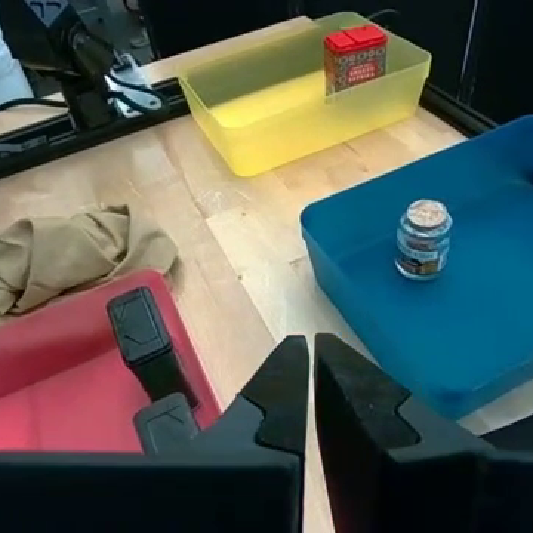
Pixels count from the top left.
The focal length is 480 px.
Give three numbers, x, y, z, in millimetres: the position of the small jar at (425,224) relative to the camera, with axes x forward, y left, z up.
358, -124, 34
